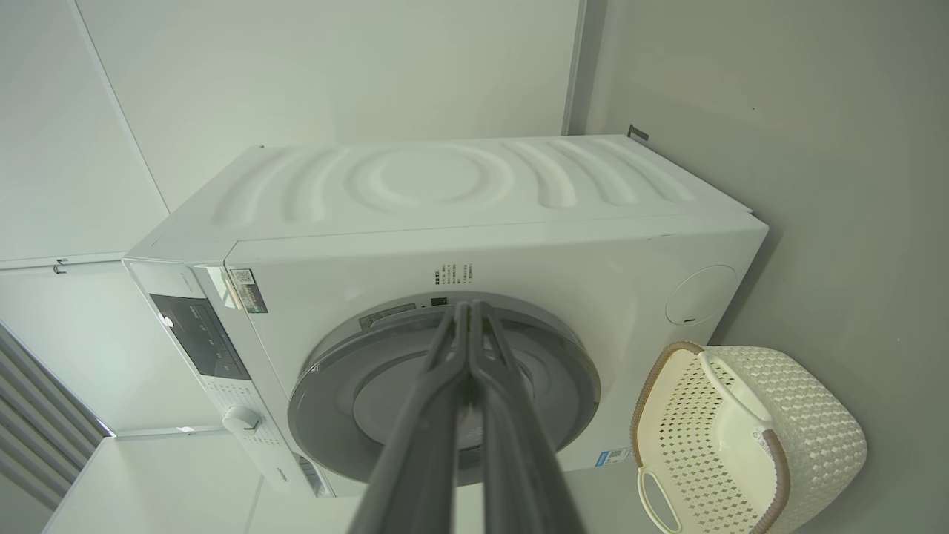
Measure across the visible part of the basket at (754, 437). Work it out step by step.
Actual size ≈ 30.4 cm
Edge pixels: (632, 437), (864, 437)
Size in the image = 864 − 632 = 232 px
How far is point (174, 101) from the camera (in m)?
0.833
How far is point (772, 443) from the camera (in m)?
0.354
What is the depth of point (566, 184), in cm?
55.2
